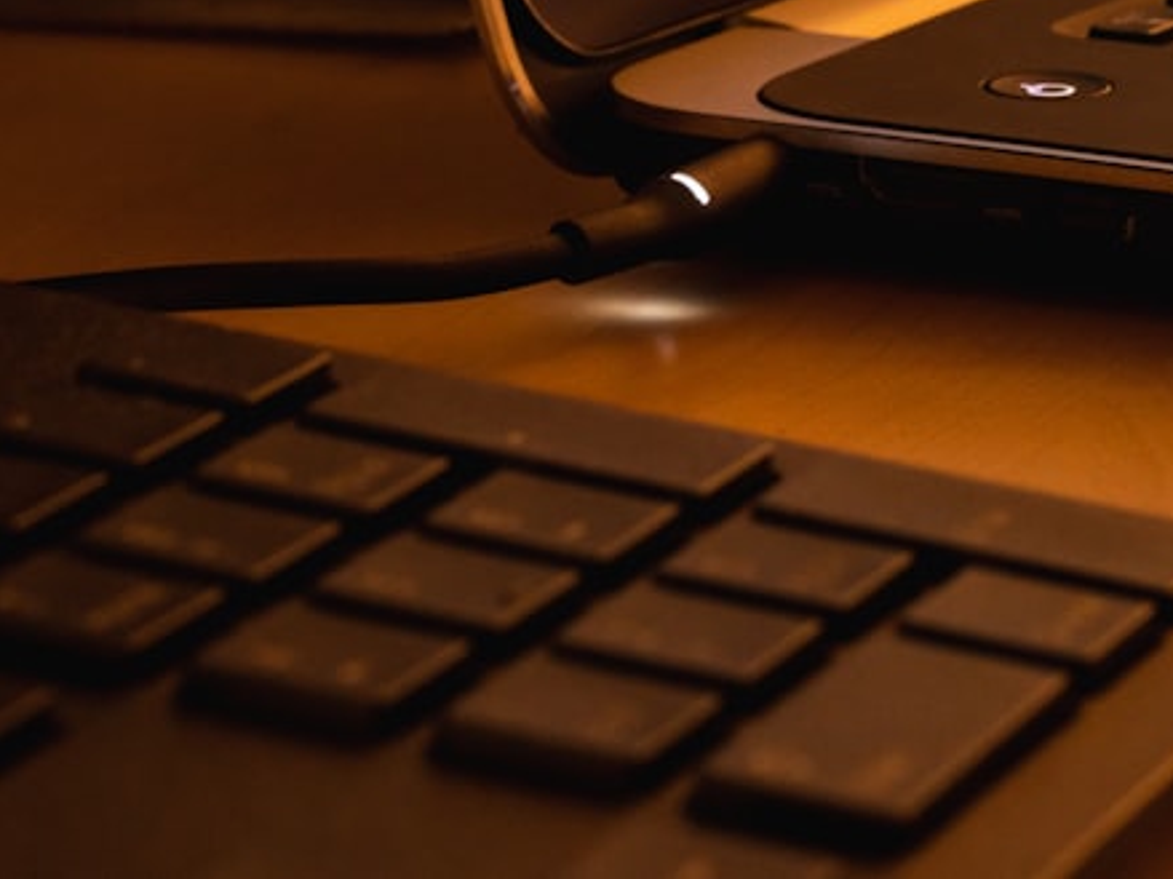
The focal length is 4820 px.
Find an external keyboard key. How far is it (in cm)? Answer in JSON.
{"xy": [546, 431], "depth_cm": 39.4}
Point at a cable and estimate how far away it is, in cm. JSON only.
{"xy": [471, 271], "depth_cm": 46.3}
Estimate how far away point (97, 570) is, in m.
0.374
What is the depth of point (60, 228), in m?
0.502
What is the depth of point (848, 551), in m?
0.375
